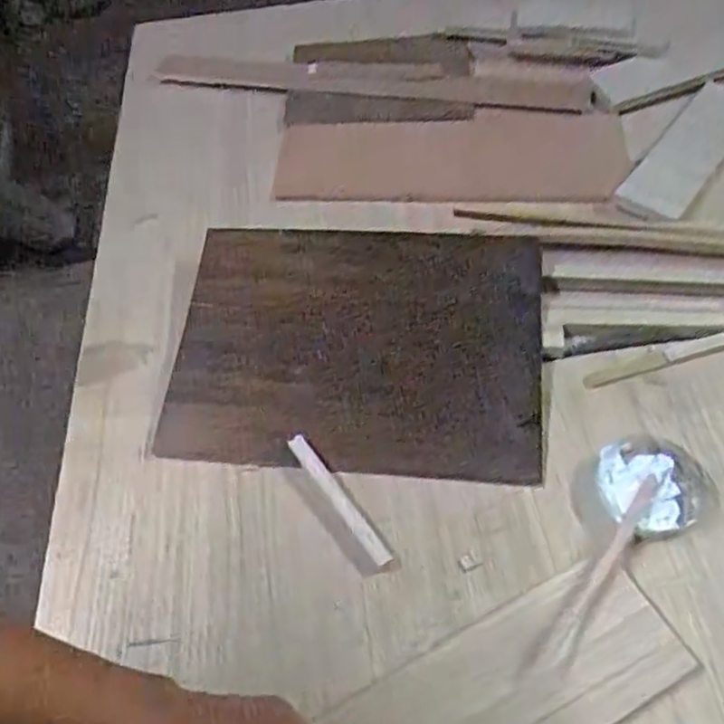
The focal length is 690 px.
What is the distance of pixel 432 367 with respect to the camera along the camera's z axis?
2.193 feet

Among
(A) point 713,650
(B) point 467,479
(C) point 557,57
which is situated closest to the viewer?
(A) point 713,650

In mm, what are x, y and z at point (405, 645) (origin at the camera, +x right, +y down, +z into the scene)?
(33, 214, 523)

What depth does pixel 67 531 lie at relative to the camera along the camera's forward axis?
60.4cm

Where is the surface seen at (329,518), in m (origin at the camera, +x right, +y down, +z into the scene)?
(-0.028, 0.134, 0.595)

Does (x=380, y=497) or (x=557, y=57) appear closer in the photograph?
(x=380, y=497)

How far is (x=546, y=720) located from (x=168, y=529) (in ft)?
1.10

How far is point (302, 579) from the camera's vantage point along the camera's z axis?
22.30 inches

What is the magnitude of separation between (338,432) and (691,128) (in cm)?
52.3

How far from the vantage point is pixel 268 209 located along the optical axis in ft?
2.80

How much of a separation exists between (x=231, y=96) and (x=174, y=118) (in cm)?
11.7

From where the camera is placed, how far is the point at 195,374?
0.69 meters

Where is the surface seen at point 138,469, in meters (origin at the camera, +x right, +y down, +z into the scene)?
(-0.204, 0.098, 0.634)

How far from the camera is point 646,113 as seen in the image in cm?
89.3

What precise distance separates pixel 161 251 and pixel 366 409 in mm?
389

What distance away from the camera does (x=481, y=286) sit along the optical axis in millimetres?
701

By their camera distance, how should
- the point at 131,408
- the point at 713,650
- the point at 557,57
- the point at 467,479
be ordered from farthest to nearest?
the point at 557,57 → the point at 131,408 → the point at 467,479 → the point at 713,650

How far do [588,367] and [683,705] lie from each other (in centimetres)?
29.7

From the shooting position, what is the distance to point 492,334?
2.225 feet

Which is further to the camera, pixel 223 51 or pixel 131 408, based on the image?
pixel 223 51

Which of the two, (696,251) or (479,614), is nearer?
(479,614)

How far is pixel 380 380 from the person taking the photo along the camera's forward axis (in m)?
0.66

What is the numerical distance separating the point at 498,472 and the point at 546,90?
1.910ft
